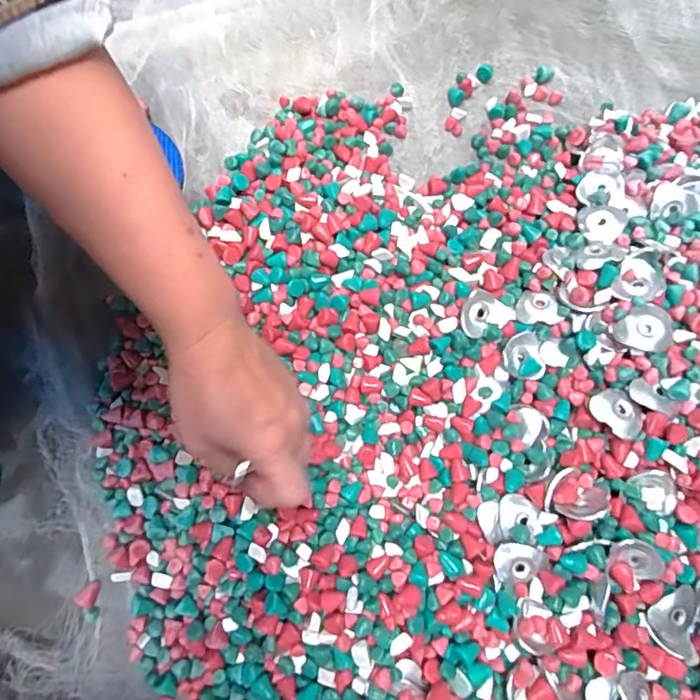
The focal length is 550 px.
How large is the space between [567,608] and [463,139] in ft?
1.24

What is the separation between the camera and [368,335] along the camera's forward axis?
42.1 cm

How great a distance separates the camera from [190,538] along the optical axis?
0.39 meters

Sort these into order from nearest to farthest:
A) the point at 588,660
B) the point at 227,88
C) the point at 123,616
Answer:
the point at 588,660, the point at 123,616, the point at 227,88

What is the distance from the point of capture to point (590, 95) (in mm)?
503

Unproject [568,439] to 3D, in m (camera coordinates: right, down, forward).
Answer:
(0.157, 0.064, 0.394)

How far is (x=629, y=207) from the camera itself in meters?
0.44

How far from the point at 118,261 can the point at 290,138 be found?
22.9 centimetres

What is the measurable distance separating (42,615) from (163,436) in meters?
0.15

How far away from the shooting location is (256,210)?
43.7cm

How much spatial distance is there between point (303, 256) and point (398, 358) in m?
0.11

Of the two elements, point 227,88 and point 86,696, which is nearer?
point 86,696

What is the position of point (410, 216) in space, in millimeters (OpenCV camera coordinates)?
(50, -111, 455)

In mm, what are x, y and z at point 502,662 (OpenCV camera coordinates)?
(101, 207, 363)

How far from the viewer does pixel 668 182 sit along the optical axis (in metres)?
0.44

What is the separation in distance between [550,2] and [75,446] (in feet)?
1.78

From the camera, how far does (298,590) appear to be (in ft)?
1.21

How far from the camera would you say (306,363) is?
1.360 feet

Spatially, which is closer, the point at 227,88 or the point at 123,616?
the point at 123,616

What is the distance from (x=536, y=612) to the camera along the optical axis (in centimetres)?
35.8

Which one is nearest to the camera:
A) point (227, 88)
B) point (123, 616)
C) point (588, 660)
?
point (588, 660)

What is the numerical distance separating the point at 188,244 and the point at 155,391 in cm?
16.0

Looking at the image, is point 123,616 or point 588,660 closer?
point 588,660
